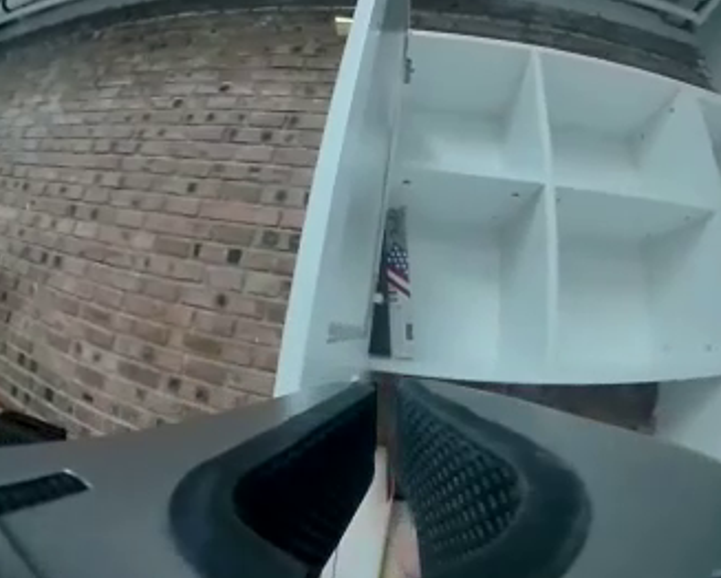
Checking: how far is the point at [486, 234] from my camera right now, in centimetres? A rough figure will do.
63
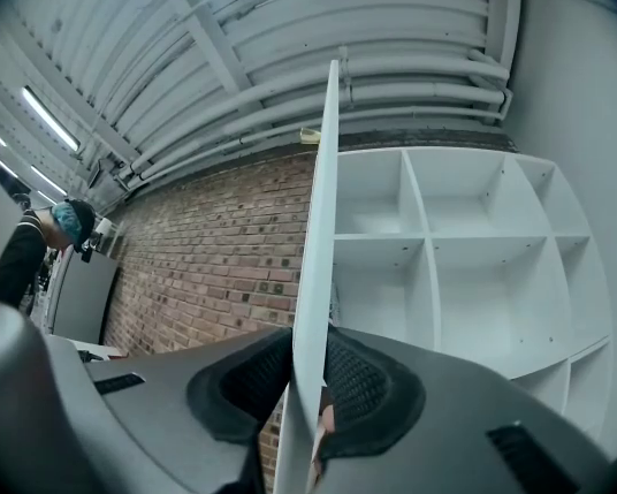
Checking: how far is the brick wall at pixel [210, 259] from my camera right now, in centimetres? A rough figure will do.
92
